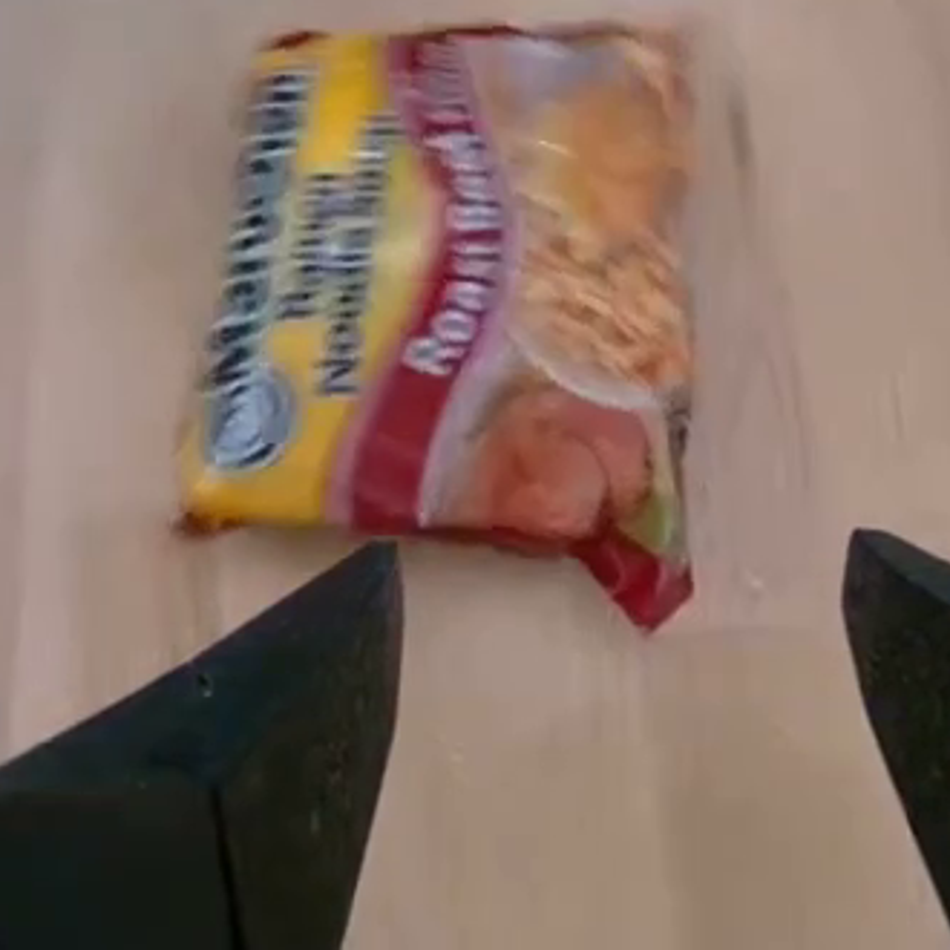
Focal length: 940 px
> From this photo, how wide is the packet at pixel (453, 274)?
The packet at pixel (453, 274) is roughly 10.1 centimetres across.
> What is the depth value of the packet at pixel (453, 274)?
The packet at pixel (453, 274) lies at roughly 19.1 centimetres from the camera.
